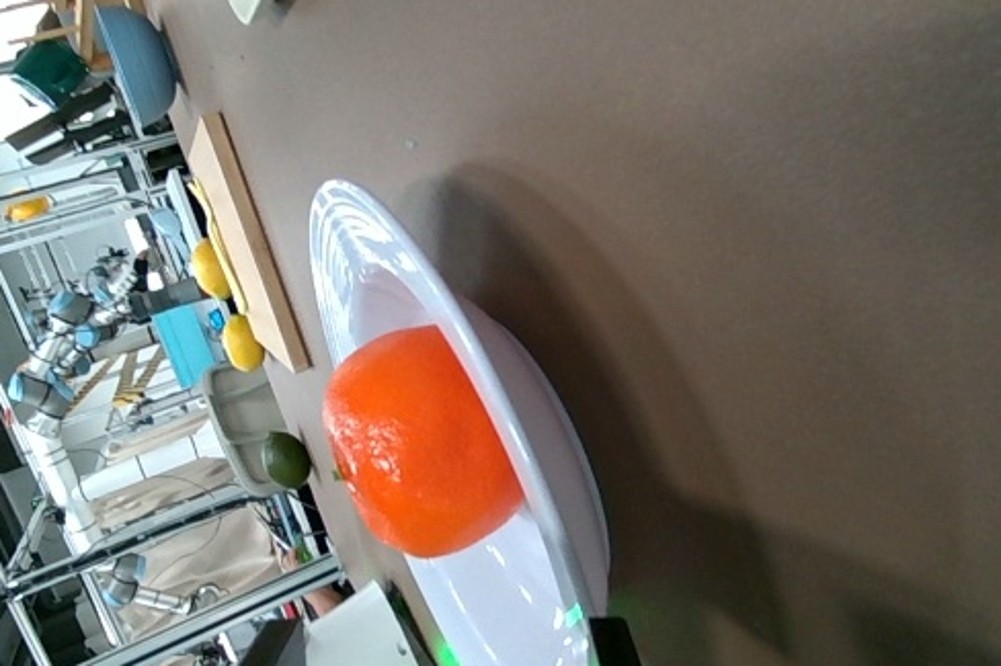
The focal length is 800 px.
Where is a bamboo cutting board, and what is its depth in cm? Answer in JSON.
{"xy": [212, 158], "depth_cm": 73.0}
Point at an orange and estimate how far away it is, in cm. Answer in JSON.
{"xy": [425, 470], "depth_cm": 22.1}
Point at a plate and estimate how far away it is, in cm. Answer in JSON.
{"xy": [507, 599], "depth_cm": 30.8}
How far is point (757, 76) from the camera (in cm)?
12.1
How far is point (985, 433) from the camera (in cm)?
10.6
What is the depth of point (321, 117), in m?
0.37
